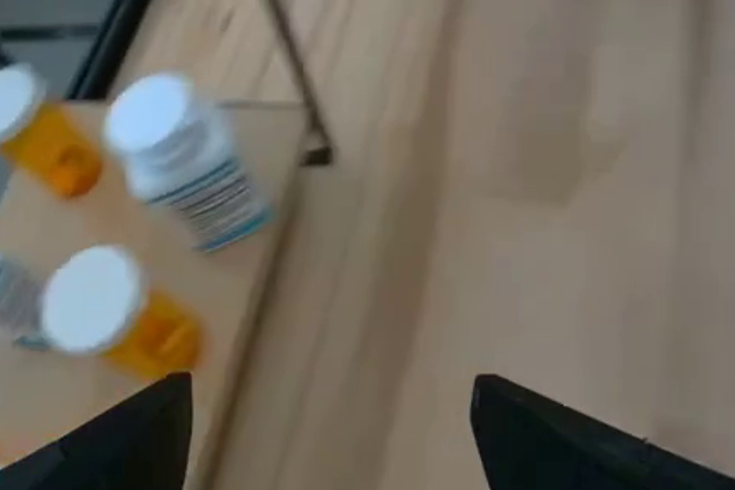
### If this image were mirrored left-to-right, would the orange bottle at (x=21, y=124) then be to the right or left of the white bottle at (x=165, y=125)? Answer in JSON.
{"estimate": "right"}

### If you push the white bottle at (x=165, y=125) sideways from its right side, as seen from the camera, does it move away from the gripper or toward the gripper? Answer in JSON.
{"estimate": "away from the gripper"}

